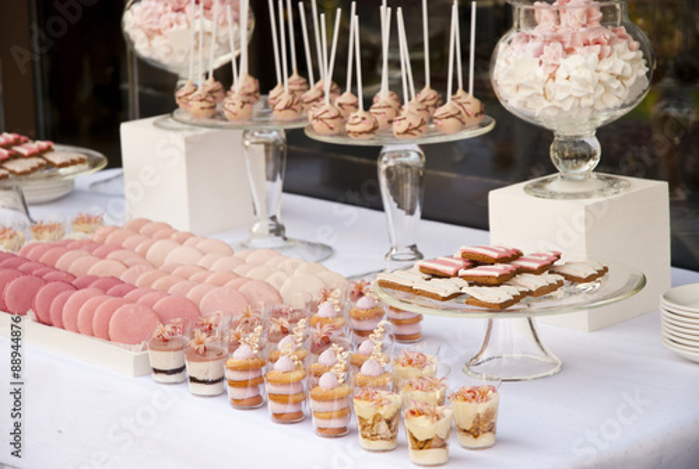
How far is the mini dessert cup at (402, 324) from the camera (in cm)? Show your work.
Edge pixels: (386, 317), (422, 317)
Real size: about 7.4 cm
Size in pixels = 422 - 386 = 36 px
Focal length: about 1140 px
Depth = focal length * real size / size in pixels = 1140 * 7.4 / 36 = 234.3 cm
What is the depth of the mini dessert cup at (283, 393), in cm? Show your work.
Edge pixels: (284, 355), (286, 424)
Real size: about 11.6 cm
Size in pixels = sqrt((286 - 284)^2 + (424 - 355)^2) = 69 px
Depth = focal length * real size / size in pixels = 1140 * 11.6 / 69 = 191.7 cm
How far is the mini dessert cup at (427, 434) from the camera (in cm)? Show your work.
Edge pixels: (427, 403), (427, 466)
Real size: about 9.4 cm
Size in pixels = 466 - 403 = 63 px
Depth = focal length * real size / size in pixels = 1140 * 9.4 / 63 = 170.1 cm
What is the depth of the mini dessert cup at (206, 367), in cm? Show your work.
Edge pixels: (200, 329), (195, 395)
Real size: about 11.9 cm
Size in pixels = sqrt((200 - 195)^2 + (395 - 329)^2) = 66 px
Depth = focal length * real size / size in pixels = 1140 * 11.9 / 66 = 205.5 cm
